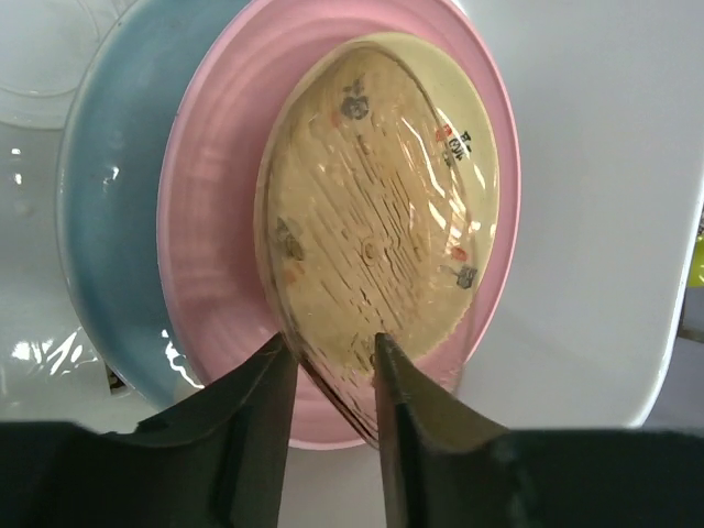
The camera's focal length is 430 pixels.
1. A vertical line starts at the photo's centre and slides sideways. To reach a side edge without ever crossing the pale blue plate at <147, 59>, which way should it slide, left or right?
right
2. In photo terms, if a rope tied to the pink plate at <243, 81> is pulled leftwards, does the pink plate at <243, 81> move away from the centre or toward the centre?
away from the centre
3. Is the horizontal gap from the pale blue plate at <147, 59> to the left edge bigger than half the image width?
no
